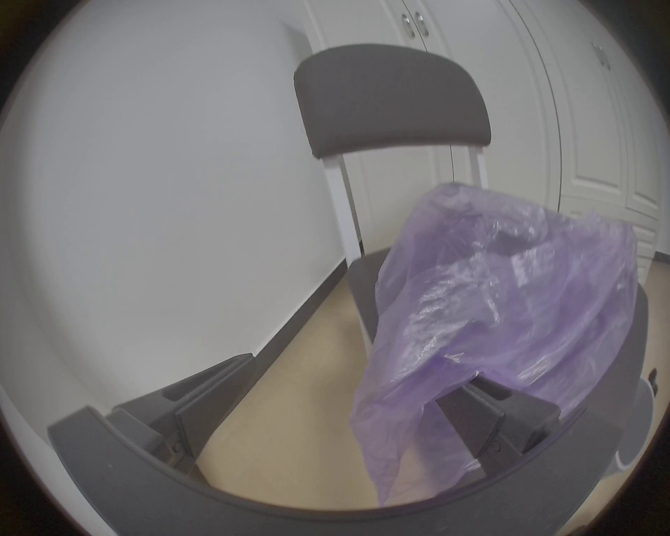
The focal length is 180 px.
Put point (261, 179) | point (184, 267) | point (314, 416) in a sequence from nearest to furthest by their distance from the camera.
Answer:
point (184, 267), point (314, 416), point (261, 179)

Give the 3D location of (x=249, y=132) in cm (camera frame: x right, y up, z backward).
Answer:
(-29.7, 47.6, -50.0)

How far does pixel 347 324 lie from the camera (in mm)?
772

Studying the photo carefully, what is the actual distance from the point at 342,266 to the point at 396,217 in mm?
467

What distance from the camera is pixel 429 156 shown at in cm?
51.0

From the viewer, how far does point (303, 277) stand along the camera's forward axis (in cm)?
80.4

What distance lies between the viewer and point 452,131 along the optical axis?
24.0cm

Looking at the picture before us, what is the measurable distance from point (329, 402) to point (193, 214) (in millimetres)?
680

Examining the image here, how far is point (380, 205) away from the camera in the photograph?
70.0cm

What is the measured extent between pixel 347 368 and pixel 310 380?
0.137m

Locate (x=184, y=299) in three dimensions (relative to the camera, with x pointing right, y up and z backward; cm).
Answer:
(-40.9, -8.4, -40.1)

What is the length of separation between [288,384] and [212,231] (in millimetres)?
566

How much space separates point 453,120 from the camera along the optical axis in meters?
0.232

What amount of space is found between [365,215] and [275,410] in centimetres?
81.9

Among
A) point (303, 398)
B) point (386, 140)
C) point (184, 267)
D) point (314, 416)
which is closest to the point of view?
point (386, 140)

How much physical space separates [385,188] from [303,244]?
16.40 inches

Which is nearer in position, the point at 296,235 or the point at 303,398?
the point at 303,398

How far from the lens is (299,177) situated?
2.379 feet

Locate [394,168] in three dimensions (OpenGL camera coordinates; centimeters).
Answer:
(21.9, 36.9, -59.3)

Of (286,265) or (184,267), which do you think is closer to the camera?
(184,267)

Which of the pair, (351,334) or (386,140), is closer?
(386,140)

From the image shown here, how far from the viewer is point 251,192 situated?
55.3 centimetres

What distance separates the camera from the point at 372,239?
80.5 cm
